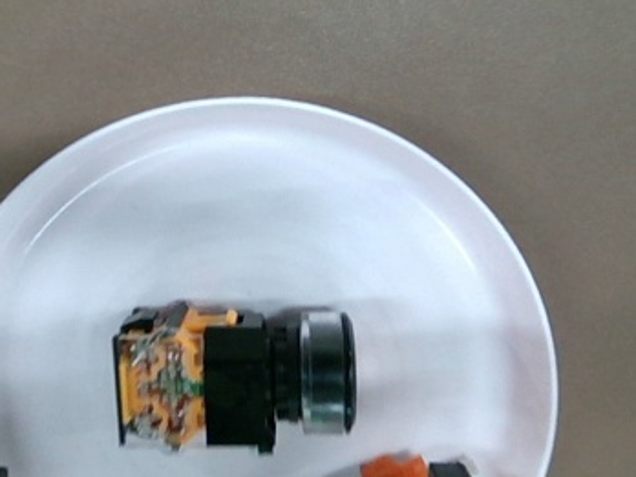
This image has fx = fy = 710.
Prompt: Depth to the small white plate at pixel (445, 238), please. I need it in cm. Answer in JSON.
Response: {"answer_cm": 21.6}

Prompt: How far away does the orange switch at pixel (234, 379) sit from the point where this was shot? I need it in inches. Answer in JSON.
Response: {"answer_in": 7.7}

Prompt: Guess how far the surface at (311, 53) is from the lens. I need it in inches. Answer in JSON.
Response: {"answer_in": 8.2}

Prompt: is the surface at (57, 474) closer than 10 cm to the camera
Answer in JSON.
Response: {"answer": false}

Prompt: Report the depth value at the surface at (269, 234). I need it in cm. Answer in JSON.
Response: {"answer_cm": 21.3}

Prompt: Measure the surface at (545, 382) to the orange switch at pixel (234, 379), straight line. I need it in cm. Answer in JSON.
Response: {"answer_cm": 9.5}

